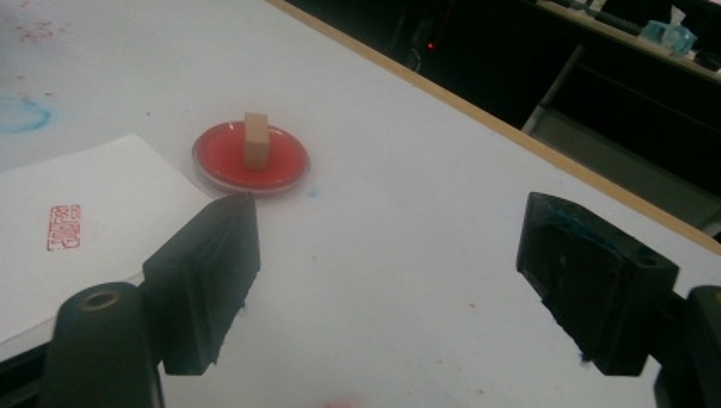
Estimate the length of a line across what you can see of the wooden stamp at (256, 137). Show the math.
Physical size ≈ 3.8 cm
Edge pixels: (256, 114), (256, 169)
Size in the image = 169 - 114 = 55 px
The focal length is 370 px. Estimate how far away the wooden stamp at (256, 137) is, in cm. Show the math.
Distance from the camera = focal length × physical size / size in the image = 370 × 3.8 / 55 = 25.6 cm
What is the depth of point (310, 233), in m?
0.236
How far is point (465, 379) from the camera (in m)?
0.190
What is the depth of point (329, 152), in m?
0.312
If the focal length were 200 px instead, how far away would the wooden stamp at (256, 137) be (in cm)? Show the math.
Distance from the camera = focal length × physical size / size in the image = 200 × 3.8 / 55 = 13.8 cm
